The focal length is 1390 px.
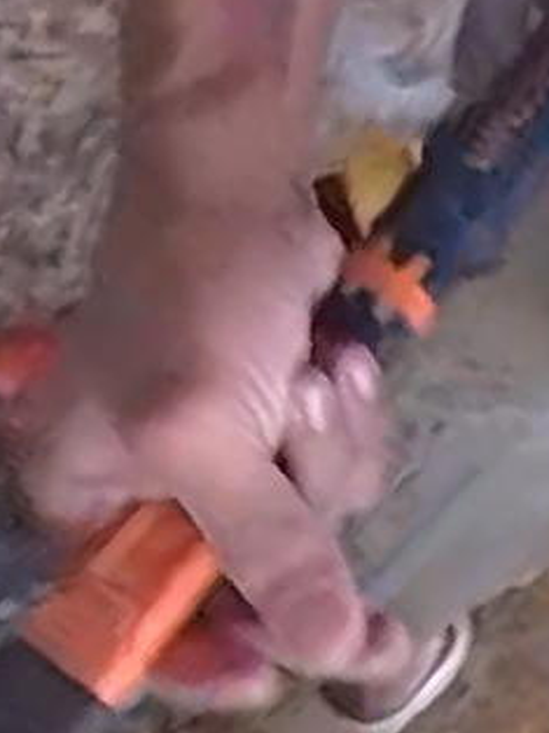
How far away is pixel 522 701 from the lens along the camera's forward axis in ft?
4.13

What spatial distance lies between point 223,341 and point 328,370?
0.098 feet

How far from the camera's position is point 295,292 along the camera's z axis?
347mm

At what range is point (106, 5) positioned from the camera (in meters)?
1.68

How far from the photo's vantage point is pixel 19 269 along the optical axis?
1.50 meters

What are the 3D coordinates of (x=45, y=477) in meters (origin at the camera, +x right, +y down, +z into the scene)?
(-0.056, 0.027, 0.343)

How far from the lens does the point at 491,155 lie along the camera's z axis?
378 mm

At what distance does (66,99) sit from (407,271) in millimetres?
1290

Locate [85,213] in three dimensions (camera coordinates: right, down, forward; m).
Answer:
(-0.204, -0.164, 1.549)

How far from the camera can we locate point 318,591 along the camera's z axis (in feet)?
1.07

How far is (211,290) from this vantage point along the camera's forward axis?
336 mm

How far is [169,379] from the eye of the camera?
12.87 inches

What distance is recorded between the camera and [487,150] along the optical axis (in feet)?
1.24

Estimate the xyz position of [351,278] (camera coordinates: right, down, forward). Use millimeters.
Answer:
(20, -23, 367)
